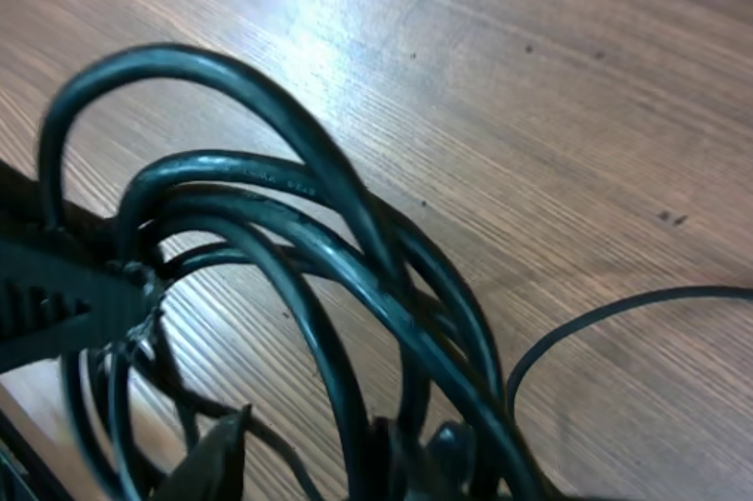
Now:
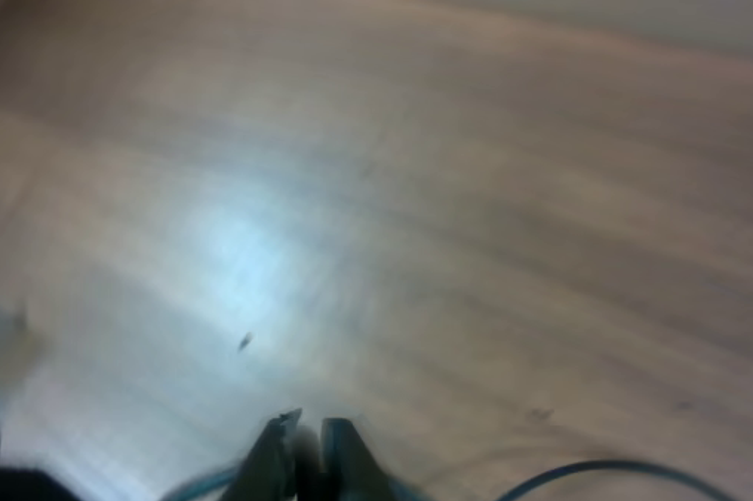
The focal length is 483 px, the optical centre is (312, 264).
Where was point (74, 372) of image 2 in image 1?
[97, 132]
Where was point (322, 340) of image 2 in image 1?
[386, 104]
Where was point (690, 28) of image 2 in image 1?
out of view
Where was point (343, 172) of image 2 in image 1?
out of view
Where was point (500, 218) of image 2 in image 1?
out of view
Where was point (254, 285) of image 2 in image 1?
[304, 28]
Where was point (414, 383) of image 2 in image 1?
[500, 166]
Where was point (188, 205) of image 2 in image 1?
out of view
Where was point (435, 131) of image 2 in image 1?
out of view
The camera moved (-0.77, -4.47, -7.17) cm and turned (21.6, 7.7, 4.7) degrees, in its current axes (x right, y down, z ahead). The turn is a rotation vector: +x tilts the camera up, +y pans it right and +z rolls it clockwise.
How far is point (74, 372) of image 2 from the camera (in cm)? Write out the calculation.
Match in image 1: (97, 132)
Lens distortion: small
Without the rotation = (97, 132) rotated by (-21.6, -7.7, -4.7) degrees = (17, 336)
Parallax in x = 17 − 74 = -57 px
Pixels from centre = 17 − 312 = -295 px
Depth = (focal length × move right − pixels from centre × move ahead) ÷ parallax = (483 × (-0.77) − (-295) × (-7.17)) ÷ (-57) = (-371.91 − 2115.15) ÷ (-57) = -2487.06 ÷ (-57) = 43.6 cm
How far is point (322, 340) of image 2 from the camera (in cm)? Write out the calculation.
Match in image 1: (386, 104)
Lens distortion: small
Without the rotation = (386, 104) rotated by (-21.6, -7.7, -4.7) degrees = (313, 290)
Parallax in y = 290 − 340 = -50 px
Pixels from centre = 290 − 264 = 26 px
Depth = (focal length × move down − pixels from centre × move ahead) ÷ parallax = (483 × (-4.47) − 26 × (-7.17)) ÷ (-50) = (-2159.01 − (-186.42)) ÷ (-50) = -1972.59 ÷ (-50) = 39.5 cm
